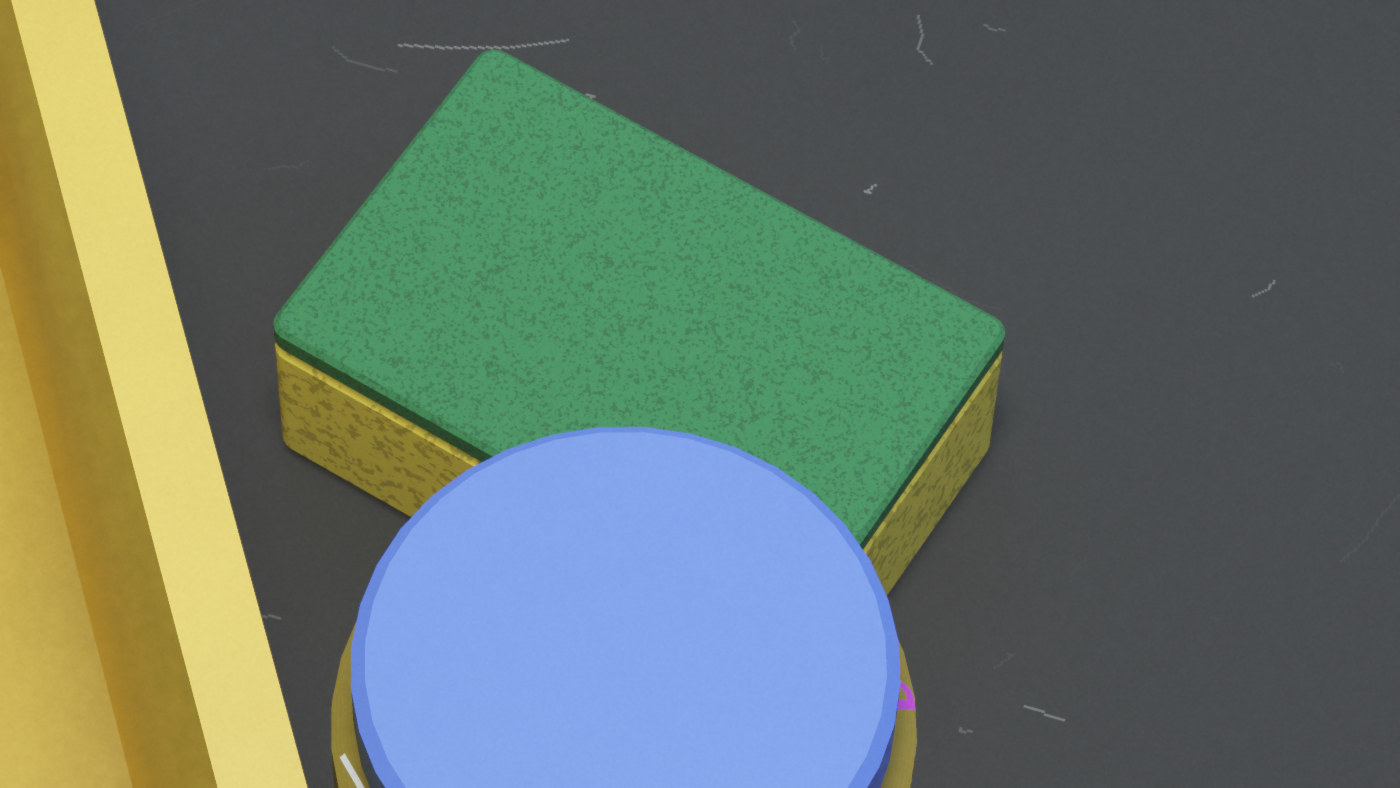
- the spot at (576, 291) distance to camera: 0.947 m
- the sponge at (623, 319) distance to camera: 0.945 m
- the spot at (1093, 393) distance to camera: 0.987 m
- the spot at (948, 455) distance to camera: 0.952 m
